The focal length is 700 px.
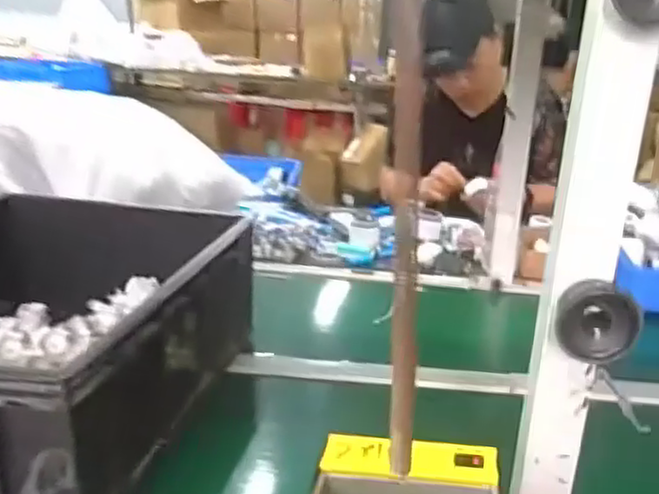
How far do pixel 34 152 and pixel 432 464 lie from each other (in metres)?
0.829

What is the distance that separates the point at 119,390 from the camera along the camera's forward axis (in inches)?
25.01

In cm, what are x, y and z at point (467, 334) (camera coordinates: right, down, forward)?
(24.7, 15.6, 120.5)

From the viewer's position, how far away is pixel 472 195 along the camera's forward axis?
1561 mm

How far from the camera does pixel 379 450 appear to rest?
18.91 inches

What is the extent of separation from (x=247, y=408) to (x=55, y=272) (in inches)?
15.18

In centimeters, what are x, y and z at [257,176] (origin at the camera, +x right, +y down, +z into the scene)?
(-22.3, -22.8, 240.9)

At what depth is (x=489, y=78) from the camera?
5.293ft

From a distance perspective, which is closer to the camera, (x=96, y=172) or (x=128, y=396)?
(x=128, y=396)

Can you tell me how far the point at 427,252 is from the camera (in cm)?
133.5

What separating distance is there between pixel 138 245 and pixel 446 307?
1.670 ft

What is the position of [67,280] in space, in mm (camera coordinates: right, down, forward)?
(-361, 51, 1057)

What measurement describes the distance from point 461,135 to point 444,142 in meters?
0.048

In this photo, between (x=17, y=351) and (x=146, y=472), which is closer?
(x=146, y=472)

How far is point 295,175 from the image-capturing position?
2.404 meters

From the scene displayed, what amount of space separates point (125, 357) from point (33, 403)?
3.58 inches

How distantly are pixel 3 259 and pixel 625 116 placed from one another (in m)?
0.848

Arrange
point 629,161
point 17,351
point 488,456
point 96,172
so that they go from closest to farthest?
point 629,161 < point 488,456 < point 17,351 < point 96,172

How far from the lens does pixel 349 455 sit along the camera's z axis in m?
0.482

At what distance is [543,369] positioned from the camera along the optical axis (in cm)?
47.1

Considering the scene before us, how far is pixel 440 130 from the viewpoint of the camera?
1.757 meters

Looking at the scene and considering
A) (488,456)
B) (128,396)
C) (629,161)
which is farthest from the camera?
(128,396)
